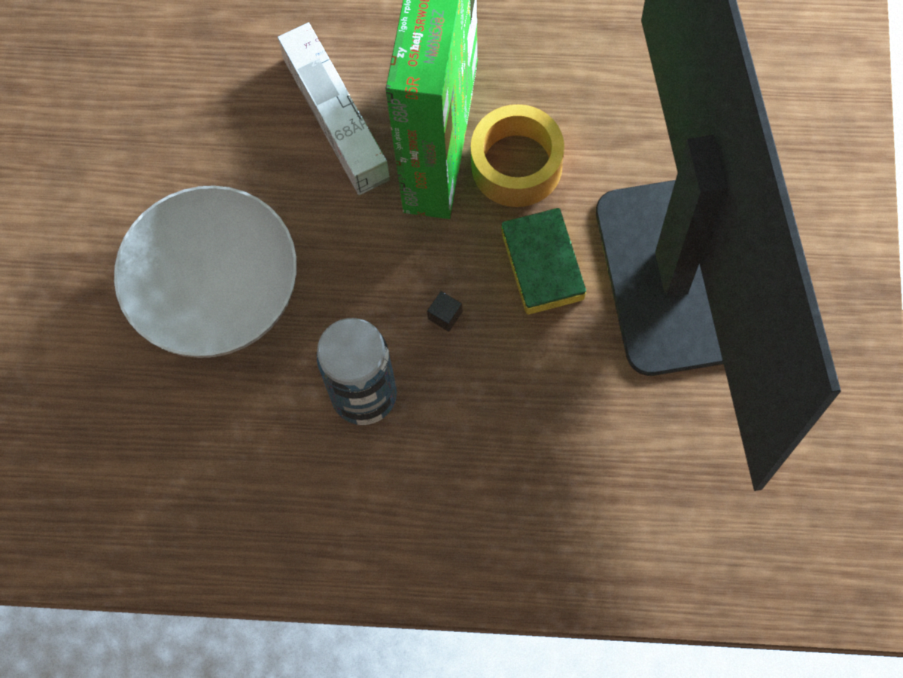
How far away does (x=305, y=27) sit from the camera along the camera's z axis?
5.283ft

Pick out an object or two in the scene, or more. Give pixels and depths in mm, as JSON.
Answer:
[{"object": "monitor", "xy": [721, 235], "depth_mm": 1340}, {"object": "jar", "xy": [357, 371], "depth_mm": 1366}]

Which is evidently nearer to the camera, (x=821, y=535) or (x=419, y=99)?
(x=419, y=99)

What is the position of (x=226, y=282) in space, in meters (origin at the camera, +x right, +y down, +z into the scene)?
(-0.249, -0.062, 1.560)

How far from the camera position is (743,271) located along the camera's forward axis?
1278mm

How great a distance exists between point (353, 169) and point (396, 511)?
0.378 m

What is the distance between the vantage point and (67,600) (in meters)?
1.454

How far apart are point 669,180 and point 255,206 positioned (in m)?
0.464

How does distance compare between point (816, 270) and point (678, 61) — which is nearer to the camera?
point (678, 61)

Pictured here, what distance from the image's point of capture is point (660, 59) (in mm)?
1486

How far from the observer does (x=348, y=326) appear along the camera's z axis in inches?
54.39

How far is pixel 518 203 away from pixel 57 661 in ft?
3.368

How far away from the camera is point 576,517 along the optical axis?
4.815 feet

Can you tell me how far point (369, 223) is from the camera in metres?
1.583

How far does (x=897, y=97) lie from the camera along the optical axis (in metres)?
2.329

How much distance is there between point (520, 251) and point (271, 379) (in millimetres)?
305

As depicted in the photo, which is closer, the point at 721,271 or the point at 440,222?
the point at 721,271

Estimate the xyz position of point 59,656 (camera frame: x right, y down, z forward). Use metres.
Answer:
(-0.576, 0.466, 2.068)
